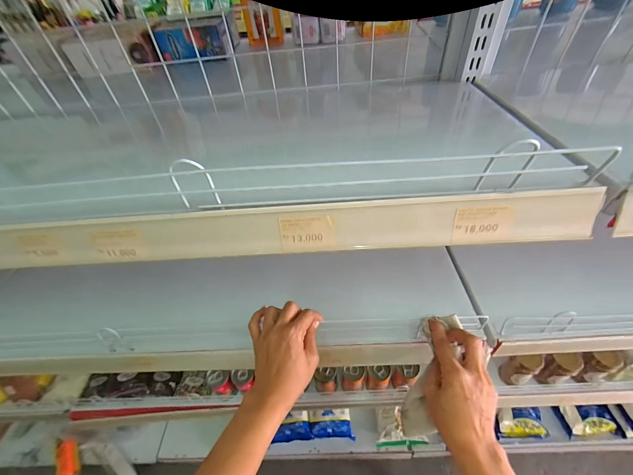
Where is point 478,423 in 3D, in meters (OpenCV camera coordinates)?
(0.180, 0.207, 0.318)

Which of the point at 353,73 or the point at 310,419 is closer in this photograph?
the point at 353,73

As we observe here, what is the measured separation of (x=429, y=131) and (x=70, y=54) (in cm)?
72.0

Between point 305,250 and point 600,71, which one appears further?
point 600,71

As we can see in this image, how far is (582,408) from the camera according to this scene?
103.0 centimetres

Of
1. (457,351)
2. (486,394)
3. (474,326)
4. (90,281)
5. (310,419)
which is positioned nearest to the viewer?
(486,394)

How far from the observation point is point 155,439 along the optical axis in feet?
3.635

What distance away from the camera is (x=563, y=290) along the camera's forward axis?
57.5cm

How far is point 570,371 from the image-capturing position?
61.7 centimetres

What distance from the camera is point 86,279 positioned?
0.783 metres

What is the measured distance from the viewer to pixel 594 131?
519 mm

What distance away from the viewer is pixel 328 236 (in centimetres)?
24.6

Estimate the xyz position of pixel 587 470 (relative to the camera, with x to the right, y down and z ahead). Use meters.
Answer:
(0.992, 0.854, 1.049)

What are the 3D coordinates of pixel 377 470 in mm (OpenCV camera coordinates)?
(240, 917, 1125)

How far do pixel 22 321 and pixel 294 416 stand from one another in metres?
0.859

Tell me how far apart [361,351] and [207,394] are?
469 mm

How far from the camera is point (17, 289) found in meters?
0.630

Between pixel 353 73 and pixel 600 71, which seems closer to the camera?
pixel 600 71

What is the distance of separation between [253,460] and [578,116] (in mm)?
727

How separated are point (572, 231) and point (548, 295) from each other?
1.477 feet

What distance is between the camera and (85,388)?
74.1 centimetres

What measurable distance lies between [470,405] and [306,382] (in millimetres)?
186

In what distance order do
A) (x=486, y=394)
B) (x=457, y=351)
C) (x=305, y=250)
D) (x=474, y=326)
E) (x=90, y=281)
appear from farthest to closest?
(x=90, y=281), (x=474, y=326), (x=457, y=351), (x=486, y=394), (x=305, y=250)
